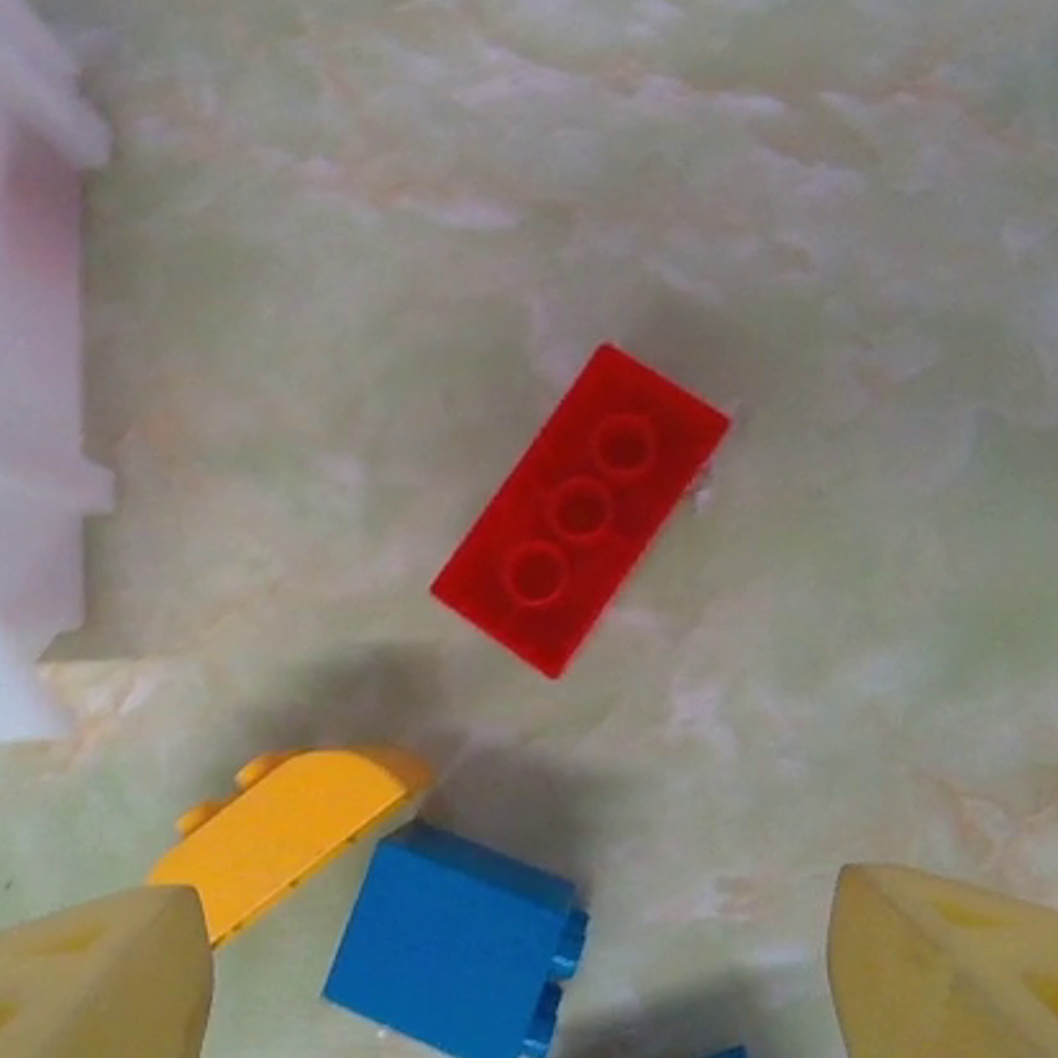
Operator: Estimate the red lego at (626, 441)'s real width, not how big it looks in the image. I need it in centimeters. Number only.
Robot: 3
Operator: Looking at this photo, what's the depth of the blue lego at (459, 946)? I need it in centimeters. Number only.
Robot: 19
Operator: Along whichever side is longest, how long is the red lego at (626, 441)? I need it in centimeters. Number only.
Robot: 6
